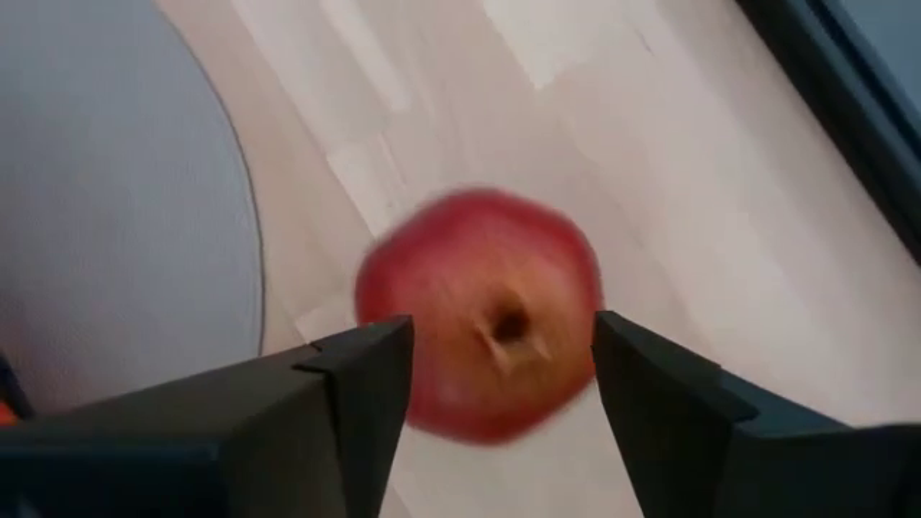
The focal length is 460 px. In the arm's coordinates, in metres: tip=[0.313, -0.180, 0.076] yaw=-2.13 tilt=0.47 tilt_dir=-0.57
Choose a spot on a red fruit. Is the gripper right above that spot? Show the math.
Red fruit: at (484, 268)
Spot straight below the gripper: (504, 332)
Gap right in the image ~ -0.004 m
Gap up in the image ~ 0.016 m
Image right, in the arm's axes = (cos(yaw), sin(yaw)) = (cos(-2.13), sin(-2.13)) = (-0.531, -0.848)
Image up, in the arm's axes = (-sin(yaw), cos(yaw)) = (0.848, -0.531)
Move = gap right * image right + gap up * image up = -0.004 * (-0.531, -0.848) + 0.016 * (0.848, -0.531) = (0.016, -0.005) m
Target = tip + move = (0.313, -0.180) + (0.016, -0.005) = (0.329, -0.185) m
Distance to move = sqrt(0.016**2 + (-0.005)**2) = 0.017 m
Lined up (within 0.02 m)? 0.017 < 0.02, so yes
